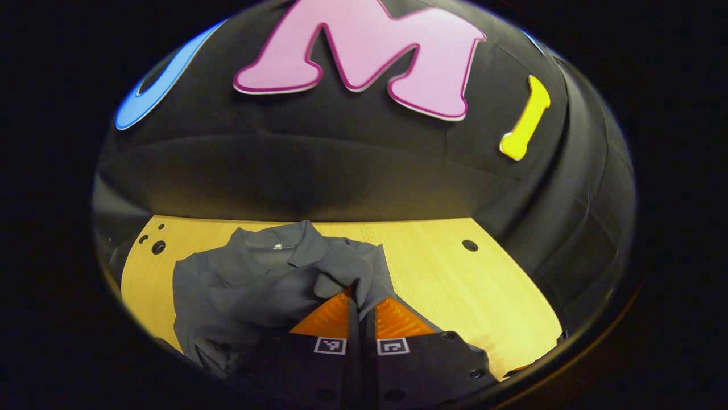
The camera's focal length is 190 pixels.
[INFO] distance between the black cloth wall at column 340, row 165 and the point at column 478, row 245: 42.2 centimeters
[INFO] farthest of the black cloth wall at column 340, row 165 and the point at column 435, row 232: The point at column 435, row 232
[INFO] the point at column 490, row 294 z distance from camera: 27.8 centimeters
[INFO] closest between the point at column 398, row 153 and the point at column 478, row 245: The point at column 398, row 153
[INFO] camera range to the point at column 458, row 103: 21.5 centimeters
